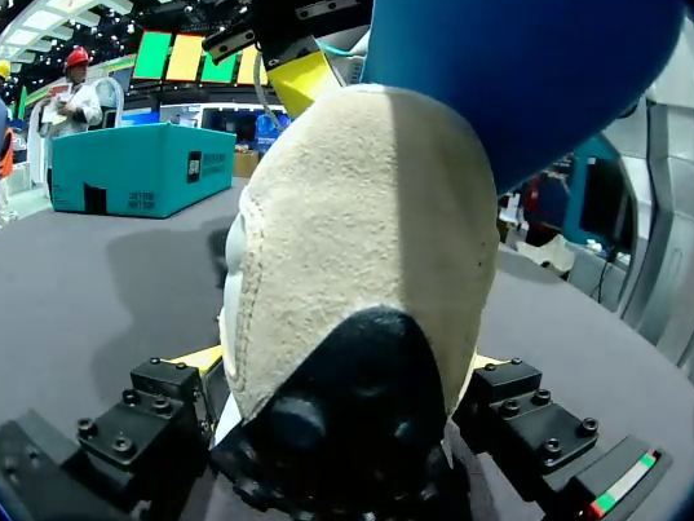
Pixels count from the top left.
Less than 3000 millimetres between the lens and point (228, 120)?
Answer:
no
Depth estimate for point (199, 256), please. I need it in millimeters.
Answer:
244
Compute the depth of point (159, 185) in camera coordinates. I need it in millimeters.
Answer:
315
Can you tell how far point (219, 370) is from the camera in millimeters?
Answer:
87
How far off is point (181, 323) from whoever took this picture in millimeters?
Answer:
147
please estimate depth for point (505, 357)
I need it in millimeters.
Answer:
159
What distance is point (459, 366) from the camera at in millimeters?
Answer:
62
